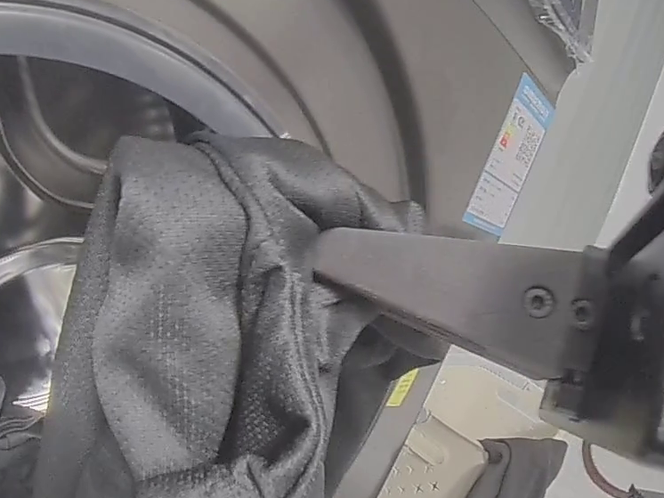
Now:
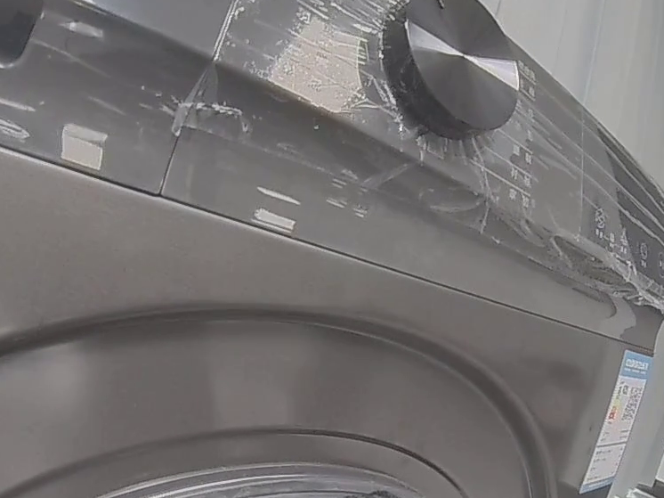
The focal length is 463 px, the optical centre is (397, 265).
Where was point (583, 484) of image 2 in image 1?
[467, 211]
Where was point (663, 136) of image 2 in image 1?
[603, 10]
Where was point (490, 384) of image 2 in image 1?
out of view
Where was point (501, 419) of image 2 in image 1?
[374, 58]
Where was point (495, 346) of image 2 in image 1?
out of view
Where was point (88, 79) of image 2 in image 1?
out of view
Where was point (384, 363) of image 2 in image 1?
out of view
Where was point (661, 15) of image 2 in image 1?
out of view
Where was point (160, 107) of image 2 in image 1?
out of view
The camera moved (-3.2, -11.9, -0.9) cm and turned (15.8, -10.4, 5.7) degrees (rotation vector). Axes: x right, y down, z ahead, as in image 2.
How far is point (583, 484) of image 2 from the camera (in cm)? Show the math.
In image 1: (467, 211)
Lens distortion: too large to triangulate
Depth ≈ 30.4 cm
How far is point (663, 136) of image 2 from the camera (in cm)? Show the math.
In image 1: (603, 10)
Lens distortion: too large to triangulate
Depth ≈ 154.0 cm
